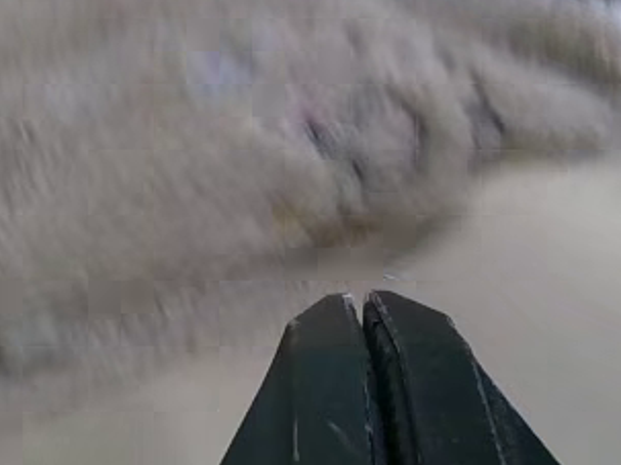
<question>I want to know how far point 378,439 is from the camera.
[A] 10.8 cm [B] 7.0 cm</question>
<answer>[B]</answer>
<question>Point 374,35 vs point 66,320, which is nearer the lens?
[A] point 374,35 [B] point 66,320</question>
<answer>[B]</answer>
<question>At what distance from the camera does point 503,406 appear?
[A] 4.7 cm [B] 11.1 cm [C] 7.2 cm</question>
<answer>[C]</answer>
